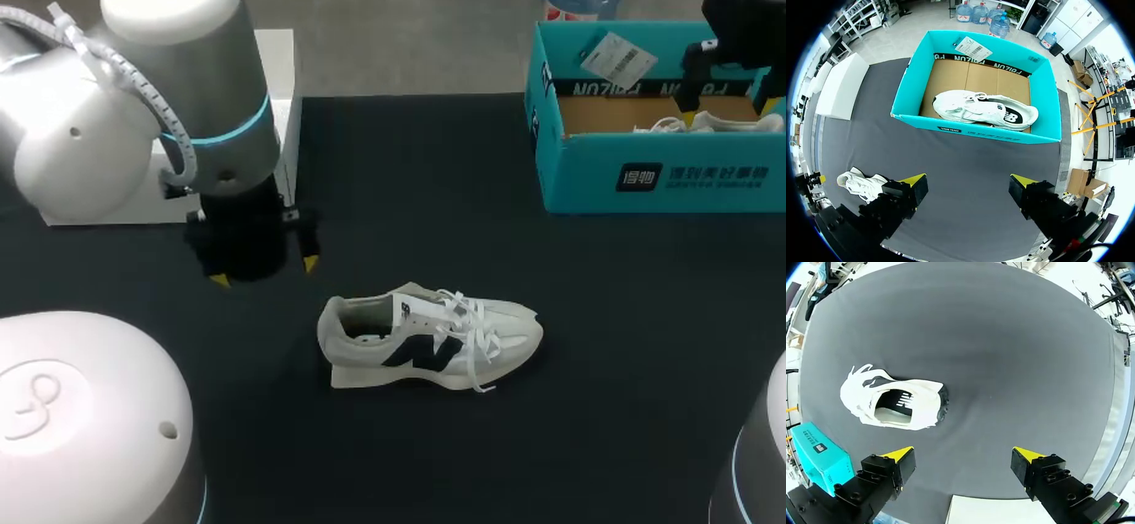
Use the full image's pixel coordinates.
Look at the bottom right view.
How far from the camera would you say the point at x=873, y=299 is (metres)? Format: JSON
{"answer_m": 0.274}
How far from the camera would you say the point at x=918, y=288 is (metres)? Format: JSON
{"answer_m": 0.263}
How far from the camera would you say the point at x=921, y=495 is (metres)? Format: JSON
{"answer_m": 0.315}
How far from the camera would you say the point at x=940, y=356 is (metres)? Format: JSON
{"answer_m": 0.275}
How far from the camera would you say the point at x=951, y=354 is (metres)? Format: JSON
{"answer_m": 0.272}
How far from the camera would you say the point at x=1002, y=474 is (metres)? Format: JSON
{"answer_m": 0.288}
